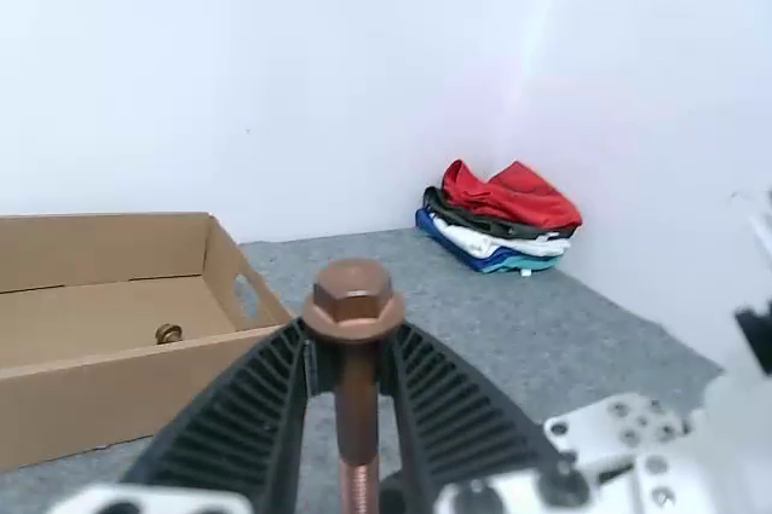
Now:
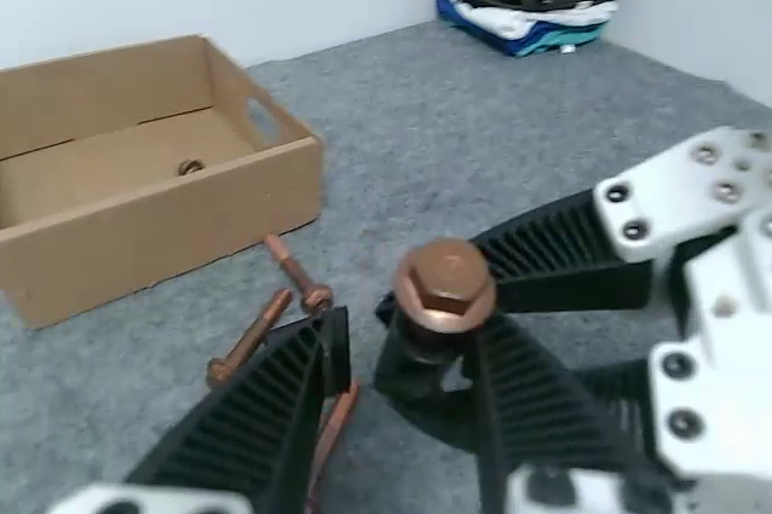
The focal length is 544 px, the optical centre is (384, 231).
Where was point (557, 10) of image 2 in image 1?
[519, 239]
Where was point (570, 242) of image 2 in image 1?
hidden
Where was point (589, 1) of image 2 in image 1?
[547, 236]
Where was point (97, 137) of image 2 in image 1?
[86, 287]
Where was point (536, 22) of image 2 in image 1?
[500, 246]
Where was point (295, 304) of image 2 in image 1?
hidden
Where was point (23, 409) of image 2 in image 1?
out of view
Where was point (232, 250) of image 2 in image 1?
hidden
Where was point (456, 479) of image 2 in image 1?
out of view
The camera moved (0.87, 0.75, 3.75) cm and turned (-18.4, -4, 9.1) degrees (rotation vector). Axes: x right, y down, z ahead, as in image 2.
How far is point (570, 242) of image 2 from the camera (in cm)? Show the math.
Same point in image 1: hidden, so can't triangulate
Depth by eye ≈ 15.1 cm
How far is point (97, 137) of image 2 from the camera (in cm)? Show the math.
Same point in image 1: (86, 287)
Lens distortion: small
Corrected for the turn = (86, 287) rotated by (18.4, 4, -9.1) degrees = (131, 155)
Shift in x = 131 - 97 = 34 px
Pixels from centre = 131 - 384 = -253 px
Depth = (focal length * move right - pixels from centre * move ahead) / shift = (544 * 0.87 - (-253) * 3.75) / 34 = (473.28 - (-948.75)) / 34 = 1422.03 / 34 = 41.8 cm
